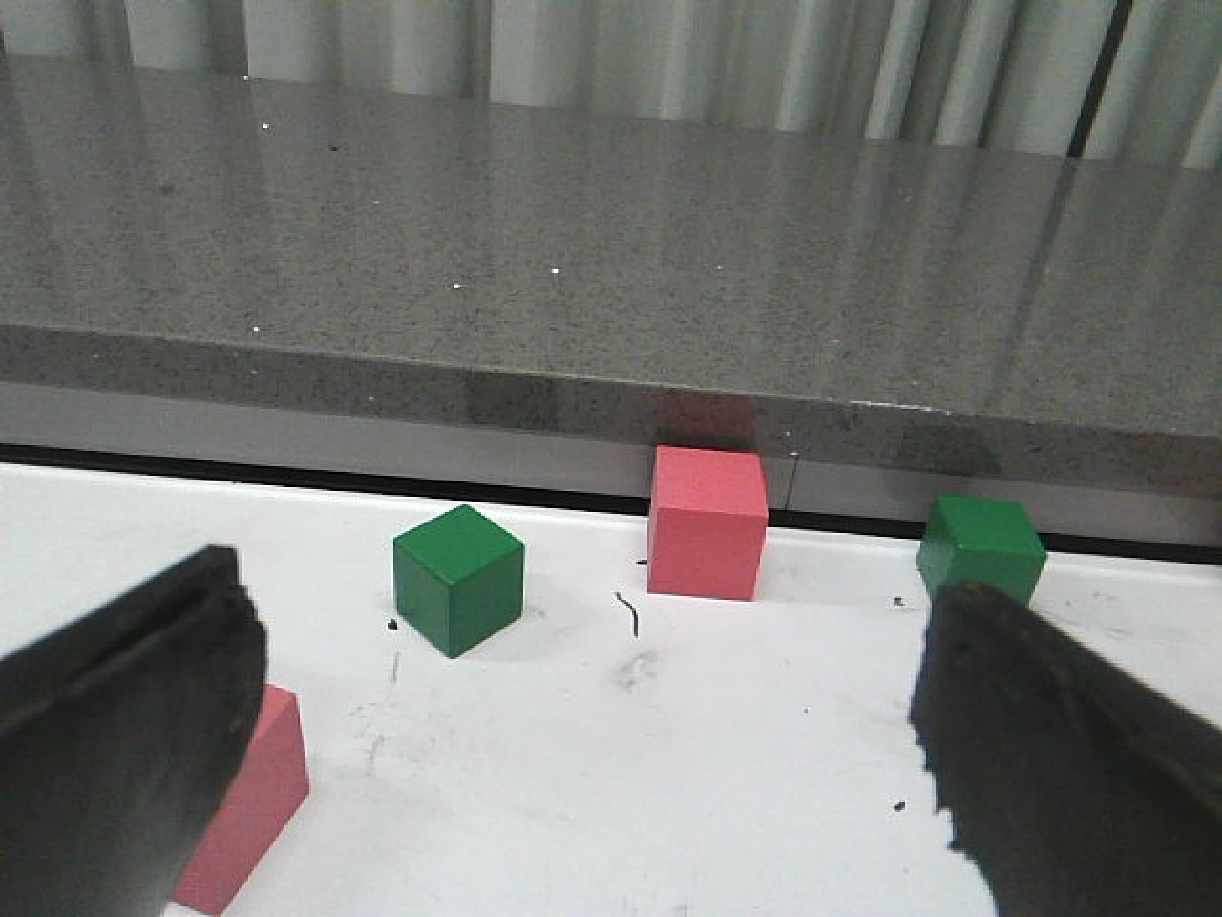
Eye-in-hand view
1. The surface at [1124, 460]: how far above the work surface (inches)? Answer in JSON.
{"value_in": 2.8}
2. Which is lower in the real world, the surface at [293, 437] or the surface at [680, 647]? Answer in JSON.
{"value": "surface at [680, 647]"}
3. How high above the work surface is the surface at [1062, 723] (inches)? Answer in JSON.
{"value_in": 11.4}
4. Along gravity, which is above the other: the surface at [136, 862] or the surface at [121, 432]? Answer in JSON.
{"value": "surface at [136, 862]"}
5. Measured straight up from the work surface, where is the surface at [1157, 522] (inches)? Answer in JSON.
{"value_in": 1.0}
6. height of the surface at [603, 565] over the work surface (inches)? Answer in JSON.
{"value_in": 0.0}
